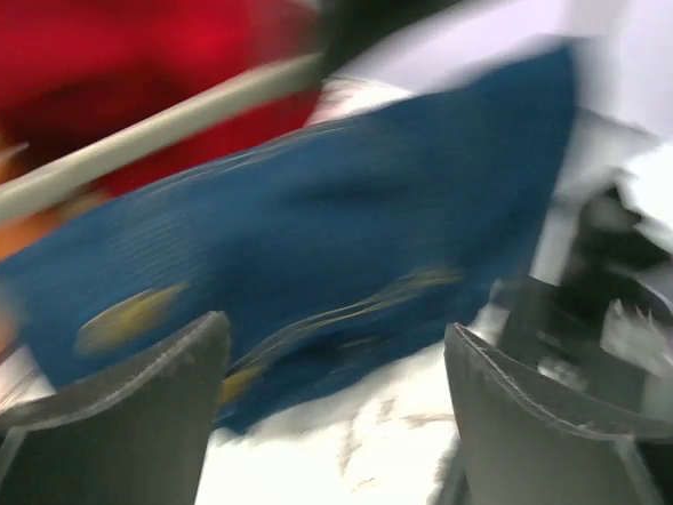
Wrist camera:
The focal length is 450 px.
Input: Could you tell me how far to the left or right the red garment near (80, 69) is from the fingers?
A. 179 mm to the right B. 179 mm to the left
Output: B
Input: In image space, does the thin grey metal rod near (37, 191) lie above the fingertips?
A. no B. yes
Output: B
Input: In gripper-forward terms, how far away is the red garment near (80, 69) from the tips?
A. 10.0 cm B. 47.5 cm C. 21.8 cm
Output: C
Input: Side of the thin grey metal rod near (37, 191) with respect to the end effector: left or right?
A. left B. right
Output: A
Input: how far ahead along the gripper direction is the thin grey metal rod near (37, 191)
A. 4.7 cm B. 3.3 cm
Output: A
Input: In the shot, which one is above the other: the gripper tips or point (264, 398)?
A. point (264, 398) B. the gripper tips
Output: B
